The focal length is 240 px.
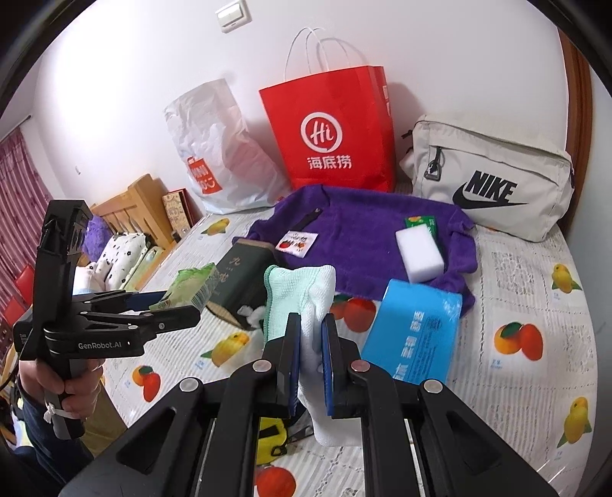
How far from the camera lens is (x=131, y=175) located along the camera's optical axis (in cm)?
90.0

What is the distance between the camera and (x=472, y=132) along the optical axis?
0.934ft

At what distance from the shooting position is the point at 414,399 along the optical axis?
6.4 centimetres

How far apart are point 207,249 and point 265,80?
0.441 metres

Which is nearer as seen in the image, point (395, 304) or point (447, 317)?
point (447, 317)

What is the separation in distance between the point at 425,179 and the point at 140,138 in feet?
3.467

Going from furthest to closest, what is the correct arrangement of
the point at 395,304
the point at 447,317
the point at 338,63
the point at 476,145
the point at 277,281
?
the point at 338,63 → the point at 476,145 → the point at 395,304 → the point at 447,317 → the point at 277,281

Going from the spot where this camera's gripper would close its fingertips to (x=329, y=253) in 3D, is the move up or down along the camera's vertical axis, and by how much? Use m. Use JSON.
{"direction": "up", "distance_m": 0.047}

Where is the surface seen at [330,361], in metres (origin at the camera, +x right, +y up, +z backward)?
(0.007, -0.038, -0.083)

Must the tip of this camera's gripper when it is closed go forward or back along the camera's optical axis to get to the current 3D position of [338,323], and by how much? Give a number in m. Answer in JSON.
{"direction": "forward", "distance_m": 0.165}

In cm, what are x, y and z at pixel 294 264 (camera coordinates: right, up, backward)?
(-2.4, -0.7, -35.0)

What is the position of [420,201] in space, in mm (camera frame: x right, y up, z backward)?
(196, 105, -382)

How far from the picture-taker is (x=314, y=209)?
480 mm

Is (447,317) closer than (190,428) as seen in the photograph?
No

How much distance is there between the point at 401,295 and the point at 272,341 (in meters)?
0.177

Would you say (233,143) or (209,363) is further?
(233,143)

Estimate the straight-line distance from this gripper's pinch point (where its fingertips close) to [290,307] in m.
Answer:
0.021

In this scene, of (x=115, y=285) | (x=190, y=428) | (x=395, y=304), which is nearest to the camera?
(x=190, y=428)

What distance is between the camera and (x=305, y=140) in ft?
1.399

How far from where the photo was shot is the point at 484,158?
0.936 ft

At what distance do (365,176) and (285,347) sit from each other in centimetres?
40.9

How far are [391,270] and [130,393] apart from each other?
475mm

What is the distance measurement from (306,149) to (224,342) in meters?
0.387

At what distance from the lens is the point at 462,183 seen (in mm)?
324

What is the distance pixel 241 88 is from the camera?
1.579 ft

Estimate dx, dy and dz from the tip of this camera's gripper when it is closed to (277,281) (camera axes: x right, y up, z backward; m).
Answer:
(-0.024, 0.022, -0.027)

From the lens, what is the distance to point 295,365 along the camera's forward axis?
83 millimetres
